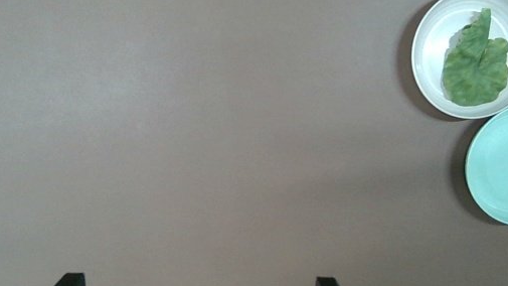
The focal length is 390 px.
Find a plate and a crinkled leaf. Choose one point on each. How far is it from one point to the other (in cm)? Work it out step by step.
Plate: pixel (505, 158), depth ≈ 63.2 cm
Crinkled leaf: pixel (476, 70), depth ≈ 60.5 cm
Offset across the image ≈ 15.2 cm
Depth offset = 63.2 - 60.5 = 2.7 cm
Total distance = √(offset across the image² + depth offset²) = √(15.2² + 2.7²) = 15.4 cm
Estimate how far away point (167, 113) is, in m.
0.628
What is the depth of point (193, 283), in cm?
66.4
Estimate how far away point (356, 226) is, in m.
0.652
